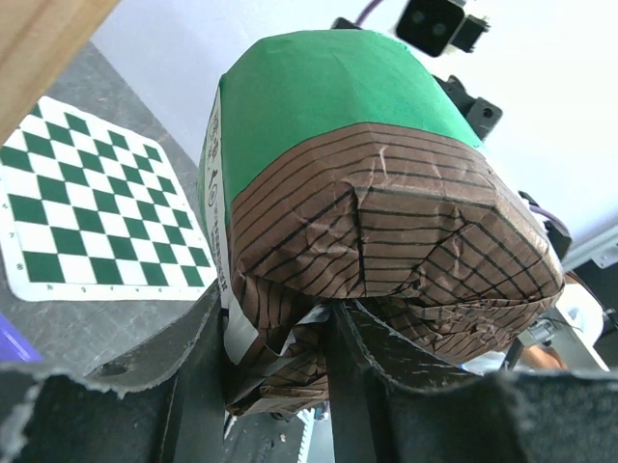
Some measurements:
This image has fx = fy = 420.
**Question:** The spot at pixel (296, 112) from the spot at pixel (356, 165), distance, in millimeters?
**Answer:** Roughly 29 mm

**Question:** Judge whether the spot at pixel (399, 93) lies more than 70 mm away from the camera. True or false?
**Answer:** True

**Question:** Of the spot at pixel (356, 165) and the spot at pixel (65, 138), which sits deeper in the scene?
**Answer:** The spot at pixel (65, 138)

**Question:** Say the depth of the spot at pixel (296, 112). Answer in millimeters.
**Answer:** Roughly 114 mm

